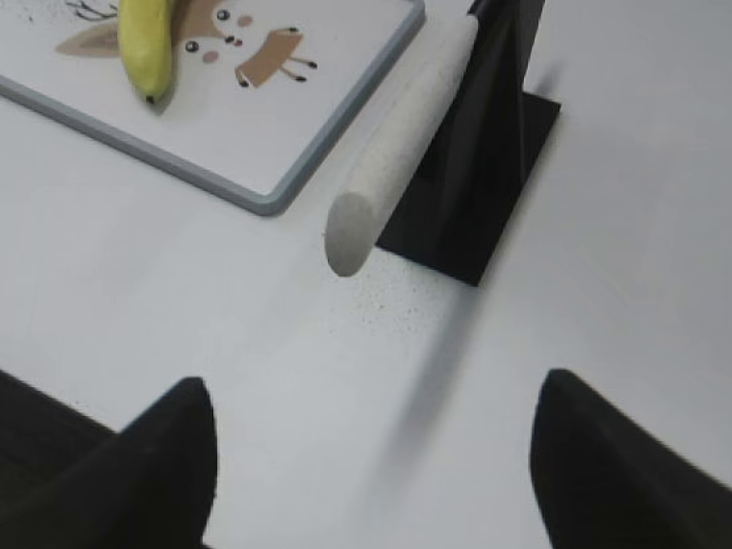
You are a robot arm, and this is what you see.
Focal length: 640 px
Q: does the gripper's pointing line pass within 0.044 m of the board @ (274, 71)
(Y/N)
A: N
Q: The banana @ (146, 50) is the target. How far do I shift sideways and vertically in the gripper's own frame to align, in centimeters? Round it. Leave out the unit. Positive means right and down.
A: -14, -4
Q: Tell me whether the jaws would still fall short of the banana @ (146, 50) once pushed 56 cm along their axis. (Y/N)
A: N
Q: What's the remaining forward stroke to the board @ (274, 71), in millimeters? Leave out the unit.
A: 378
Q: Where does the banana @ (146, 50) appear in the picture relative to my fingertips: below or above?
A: above
